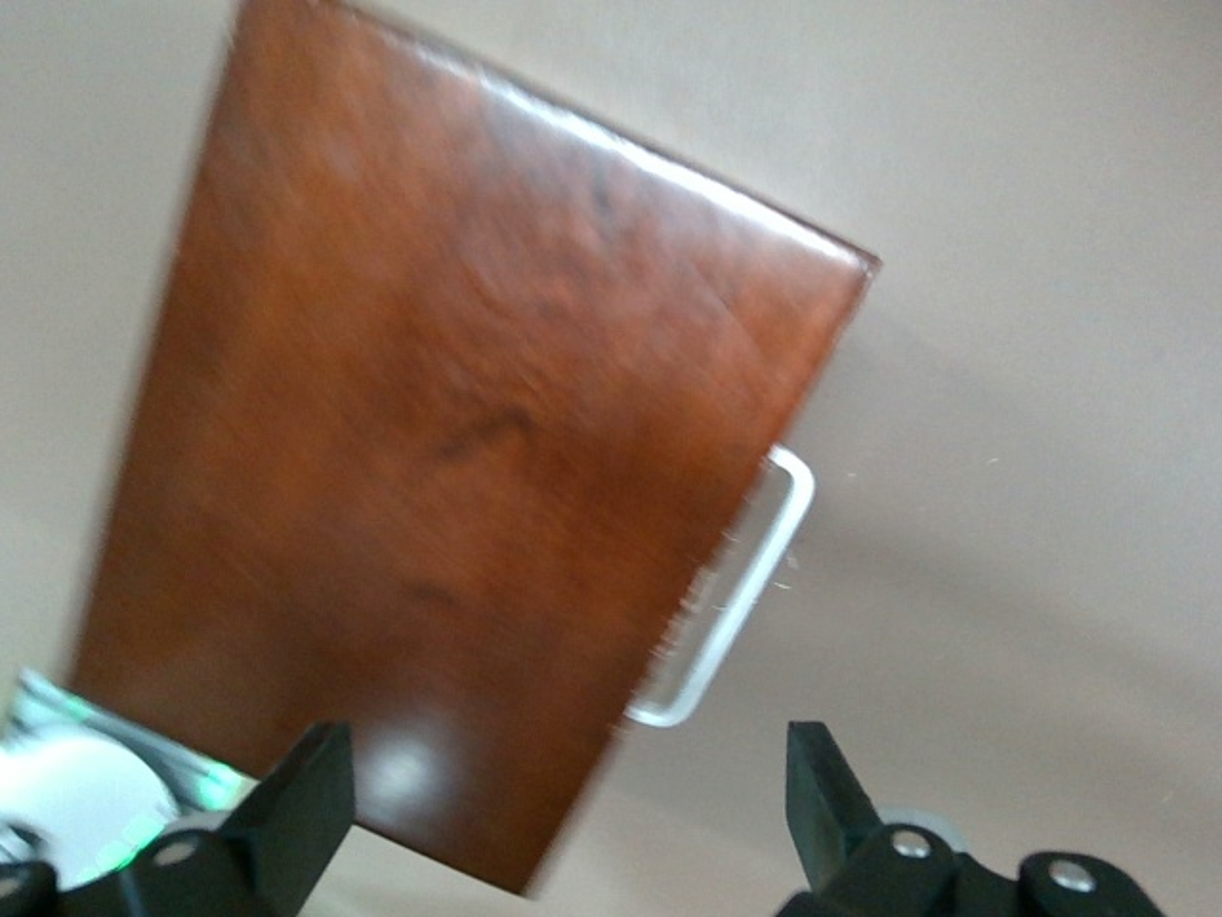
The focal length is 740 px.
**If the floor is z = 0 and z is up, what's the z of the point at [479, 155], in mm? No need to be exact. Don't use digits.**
two hundred nine millimetres

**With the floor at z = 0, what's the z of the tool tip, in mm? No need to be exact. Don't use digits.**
three hundred sixty-one millimetres

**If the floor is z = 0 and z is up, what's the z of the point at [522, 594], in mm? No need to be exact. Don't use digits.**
two hundred nine millimetres

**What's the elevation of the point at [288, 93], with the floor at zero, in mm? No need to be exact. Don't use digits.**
two hundred nine millimetres

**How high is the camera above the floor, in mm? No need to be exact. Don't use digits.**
five hundred two millimetres

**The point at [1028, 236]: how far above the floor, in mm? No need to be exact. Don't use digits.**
zero millimetres

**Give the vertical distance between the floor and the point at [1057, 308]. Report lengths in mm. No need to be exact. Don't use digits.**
zero millimetres

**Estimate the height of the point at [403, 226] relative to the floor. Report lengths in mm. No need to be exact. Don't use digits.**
two hundred nine millimetres

